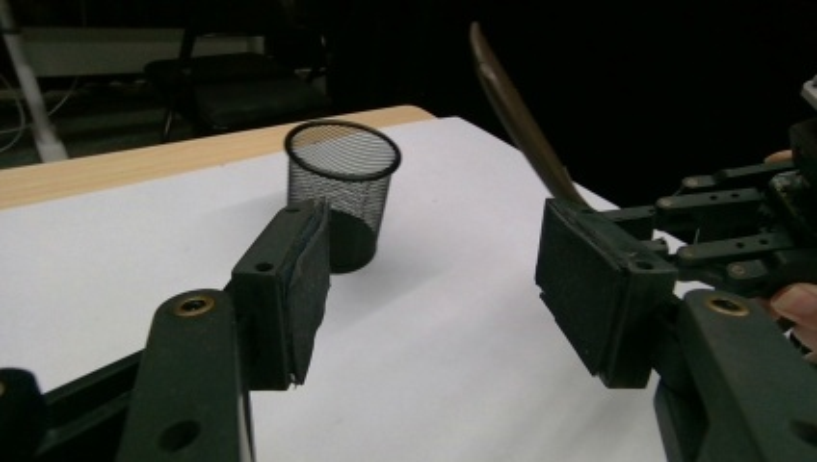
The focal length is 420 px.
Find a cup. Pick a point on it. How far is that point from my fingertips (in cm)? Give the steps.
Where the fingertips would meet: pixel (445, 238), depth ≈ 11.2 cm
Cup: pixel (343, 156), depth ≈ 36.3 cm
Ahead = object depth - fingertip depth = 36.3 - 11.2 = 25.1 cm
Right of the fingertips ≈ -6.6 cm
Down from the fingertips ≈ -6.7 cm
Distance = sqrt(ahead^2 + right^2 + down^2) = sqrt(25.1^2 + (-6.6)^2 + (-6.7)^2) = 26.8 cm
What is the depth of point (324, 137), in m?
0.35
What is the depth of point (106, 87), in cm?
177.9
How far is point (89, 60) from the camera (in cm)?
132.6
